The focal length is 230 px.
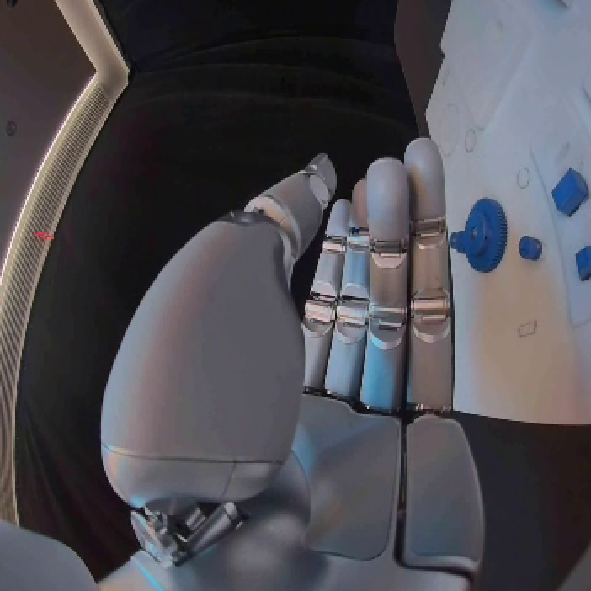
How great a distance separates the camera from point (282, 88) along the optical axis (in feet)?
2.42

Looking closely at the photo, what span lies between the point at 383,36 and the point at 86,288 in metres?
1.56

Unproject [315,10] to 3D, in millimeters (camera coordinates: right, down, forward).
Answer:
(114, -1016, 697)

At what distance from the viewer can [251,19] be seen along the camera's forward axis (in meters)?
0.78

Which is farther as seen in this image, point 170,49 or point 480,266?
point 170,49

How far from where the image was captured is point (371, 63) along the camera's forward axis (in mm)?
705

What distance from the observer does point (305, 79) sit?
728 mm

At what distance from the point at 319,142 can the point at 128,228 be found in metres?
0.76

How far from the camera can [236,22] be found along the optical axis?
2.657ft

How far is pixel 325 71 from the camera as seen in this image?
28.50 inches

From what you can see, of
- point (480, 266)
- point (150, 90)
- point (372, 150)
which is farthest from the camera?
point (150, 90)

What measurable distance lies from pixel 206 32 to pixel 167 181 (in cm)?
85.3

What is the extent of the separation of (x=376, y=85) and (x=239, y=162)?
0.57 m

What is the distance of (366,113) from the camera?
657 mm

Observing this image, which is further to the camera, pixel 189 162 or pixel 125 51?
pixel 125 51

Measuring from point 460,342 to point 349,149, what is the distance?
0.57 m

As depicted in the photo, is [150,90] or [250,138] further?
[150,90]

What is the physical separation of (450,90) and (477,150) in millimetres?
107

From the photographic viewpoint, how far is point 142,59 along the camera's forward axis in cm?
106.0

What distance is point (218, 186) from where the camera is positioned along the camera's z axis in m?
0.68

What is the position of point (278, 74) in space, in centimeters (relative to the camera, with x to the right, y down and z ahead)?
(-6.0, -72.6, 75.9)

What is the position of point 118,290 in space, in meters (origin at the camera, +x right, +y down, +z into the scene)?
(-0.642, 0.003, 0.680)

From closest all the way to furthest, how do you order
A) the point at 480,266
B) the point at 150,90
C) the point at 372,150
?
1. the point at 480,266
2. the point at 372,150
3. the point at 150,90
